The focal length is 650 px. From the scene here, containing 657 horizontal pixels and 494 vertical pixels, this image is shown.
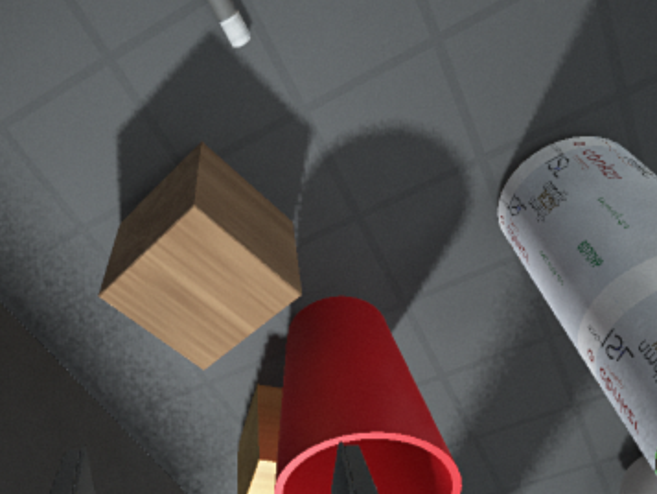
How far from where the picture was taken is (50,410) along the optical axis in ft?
1.776

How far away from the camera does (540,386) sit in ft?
1.133

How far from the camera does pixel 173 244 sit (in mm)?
215

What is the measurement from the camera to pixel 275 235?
0.250 metres

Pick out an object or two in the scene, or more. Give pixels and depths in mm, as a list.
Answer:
- cup (356, 400): 234 mm
- cube (203, 260): 220 mm
